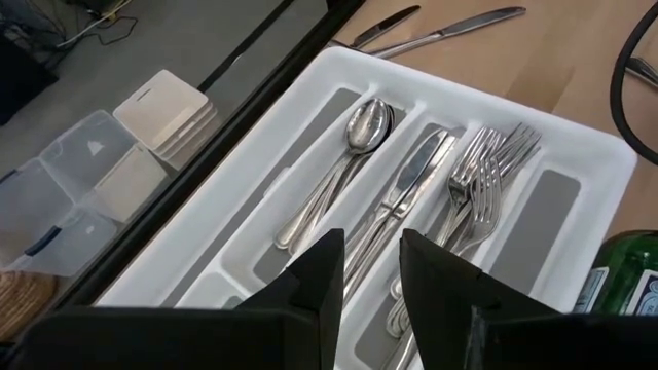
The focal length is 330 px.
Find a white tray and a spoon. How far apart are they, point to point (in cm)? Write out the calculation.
White tray: at (437, 102), depth ≈ 33.9 cm
Spoon: at (368, 123), depth ≈ 33.7 cm
Difference across the image ≈ 7.4 cm
Depth difference = 33.9 − 33.7 = 0.2 cm
Total distance = √(difference across the image² + depth difference²) = √(7.4² + 0.2²) = 7.4 cm
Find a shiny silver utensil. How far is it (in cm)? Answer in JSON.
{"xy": [491, 16], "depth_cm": 42.0}
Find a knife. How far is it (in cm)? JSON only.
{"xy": [387, 25], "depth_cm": 45.3}
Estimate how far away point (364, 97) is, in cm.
37.4
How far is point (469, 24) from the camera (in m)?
0.423
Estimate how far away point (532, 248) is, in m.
0.277
